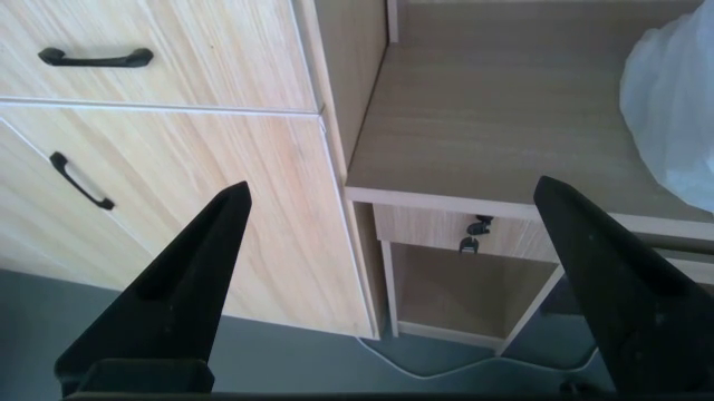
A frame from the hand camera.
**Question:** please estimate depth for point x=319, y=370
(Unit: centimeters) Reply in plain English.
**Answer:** The camera sees point x=319, y=370 at a depth of 98.7 centimeters.

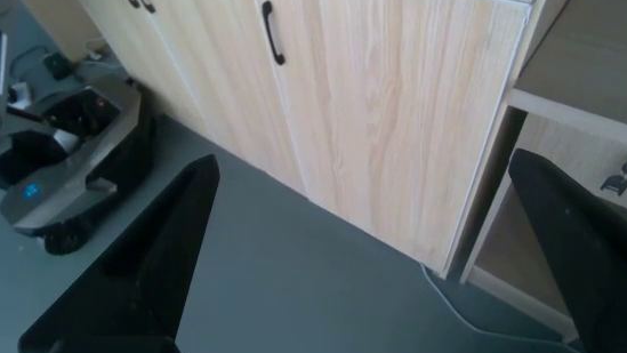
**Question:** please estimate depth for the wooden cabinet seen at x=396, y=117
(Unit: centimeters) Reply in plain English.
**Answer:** The camera sees the wooden cabinet seen at x=396, y=117 at a depth of 64.5 centimeters.

